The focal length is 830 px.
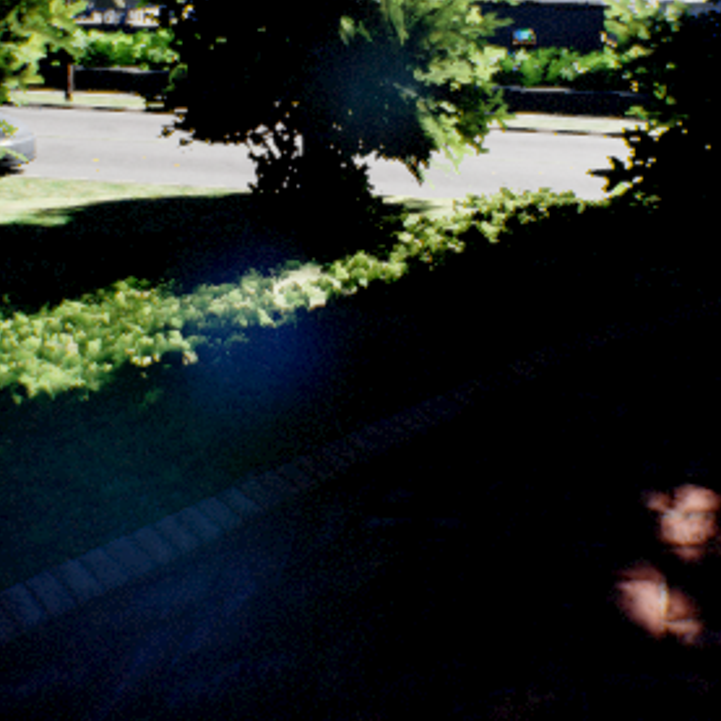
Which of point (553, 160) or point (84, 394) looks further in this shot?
point (553, 160)

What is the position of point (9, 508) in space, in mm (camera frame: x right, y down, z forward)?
(-1224, 482, 2982)

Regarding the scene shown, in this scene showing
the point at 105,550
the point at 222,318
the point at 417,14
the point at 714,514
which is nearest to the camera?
the point at 105,550

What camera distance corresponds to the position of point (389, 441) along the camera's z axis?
3331 millimetres

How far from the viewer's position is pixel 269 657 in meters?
2.39

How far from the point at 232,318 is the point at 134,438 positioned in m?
1.76

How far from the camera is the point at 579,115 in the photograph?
81.7 ft

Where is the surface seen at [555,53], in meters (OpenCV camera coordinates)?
(6.03, -9.61, 24.77)

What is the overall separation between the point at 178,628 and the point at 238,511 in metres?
0.49

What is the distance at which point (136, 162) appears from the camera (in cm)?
1591

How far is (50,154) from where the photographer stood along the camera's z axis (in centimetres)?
1618

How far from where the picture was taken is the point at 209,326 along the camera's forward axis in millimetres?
4991

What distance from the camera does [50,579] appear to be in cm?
254

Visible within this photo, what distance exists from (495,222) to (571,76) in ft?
63.5

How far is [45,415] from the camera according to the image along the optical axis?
3.50 m

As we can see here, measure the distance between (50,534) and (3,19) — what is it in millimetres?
8010

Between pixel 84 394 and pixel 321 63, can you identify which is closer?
pixel 84 394

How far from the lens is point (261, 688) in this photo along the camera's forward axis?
2303mm

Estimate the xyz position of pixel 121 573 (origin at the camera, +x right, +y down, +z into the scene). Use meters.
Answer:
(-0.71, 0.59, 2.58)

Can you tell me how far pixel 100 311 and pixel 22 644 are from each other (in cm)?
331

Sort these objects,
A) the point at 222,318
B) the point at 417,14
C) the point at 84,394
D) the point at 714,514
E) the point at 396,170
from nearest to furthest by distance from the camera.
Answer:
1. the point at 714,514
2. the point at 84,394
3. the point at 222,318
4. the point at 417,14
5. the point at 396,170

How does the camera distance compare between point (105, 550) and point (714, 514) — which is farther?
point (714, 514)

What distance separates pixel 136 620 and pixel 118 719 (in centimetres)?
32
